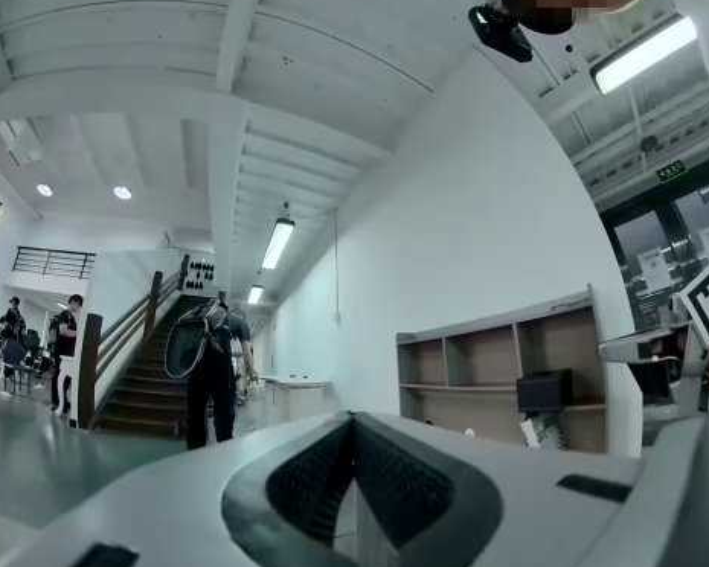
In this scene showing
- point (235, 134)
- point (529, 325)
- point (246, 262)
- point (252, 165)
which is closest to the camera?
point (529, 325)

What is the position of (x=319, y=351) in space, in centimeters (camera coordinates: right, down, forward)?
(-40.6, 78.7, 256.4)

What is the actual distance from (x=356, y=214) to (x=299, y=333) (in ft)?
6.682

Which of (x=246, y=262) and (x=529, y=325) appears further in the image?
(x=246, y=262)

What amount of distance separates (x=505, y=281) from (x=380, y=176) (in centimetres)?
139.0

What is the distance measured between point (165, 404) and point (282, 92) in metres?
3.642

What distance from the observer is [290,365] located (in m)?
3.616

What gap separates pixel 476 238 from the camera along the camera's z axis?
0.990m

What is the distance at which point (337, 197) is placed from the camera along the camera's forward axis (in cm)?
250.6

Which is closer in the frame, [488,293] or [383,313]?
[488,293]

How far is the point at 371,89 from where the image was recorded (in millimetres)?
1365

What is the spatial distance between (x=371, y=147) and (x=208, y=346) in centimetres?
198.3

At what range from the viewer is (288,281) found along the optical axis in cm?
437.3

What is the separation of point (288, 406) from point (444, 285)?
150.6 cm

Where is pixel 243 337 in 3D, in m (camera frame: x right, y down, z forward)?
(-1.038, 0.500, 1.970)

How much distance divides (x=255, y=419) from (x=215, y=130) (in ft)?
13.034

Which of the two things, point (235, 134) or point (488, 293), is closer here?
point (488, 293)

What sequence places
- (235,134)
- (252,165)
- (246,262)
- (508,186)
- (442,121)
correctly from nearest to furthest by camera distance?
1. (508,186)
2. (442,121)
3. (235,134)
4. (252,165)
5. (246,262)

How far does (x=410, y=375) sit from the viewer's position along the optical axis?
1145mm

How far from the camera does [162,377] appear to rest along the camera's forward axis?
263.1 centimetres

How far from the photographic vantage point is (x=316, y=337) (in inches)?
106.32

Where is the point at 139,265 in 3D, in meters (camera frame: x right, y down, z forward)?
(-3.827, -0.366, 3.183)

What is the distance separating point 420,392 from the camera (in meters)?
1.138
